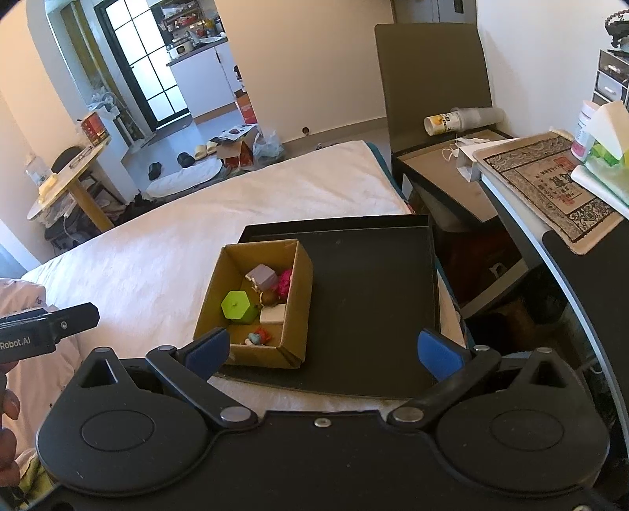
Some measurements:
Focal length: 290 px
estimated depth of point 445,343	10 cm
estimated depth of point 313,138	179 cm
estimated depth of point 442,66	76 cm
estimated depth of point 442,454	4 cm
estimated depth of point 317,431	5 cm
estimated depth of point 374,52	143 cm
